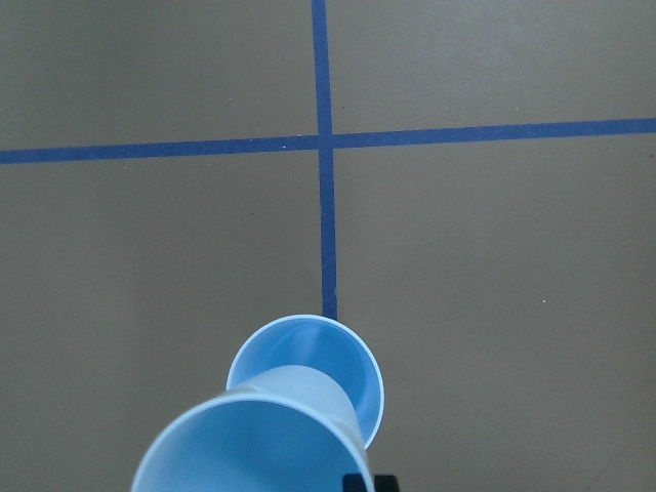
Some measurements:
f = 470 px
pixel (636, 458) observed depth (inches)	11.8
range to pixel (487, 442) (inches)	12.0
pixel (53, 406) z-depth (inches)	12.7
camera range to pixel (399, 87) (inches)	12.9
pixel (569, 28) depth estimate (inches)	12.8
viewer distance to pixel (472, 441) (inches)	12.0
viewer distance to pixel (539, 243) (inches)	12.3
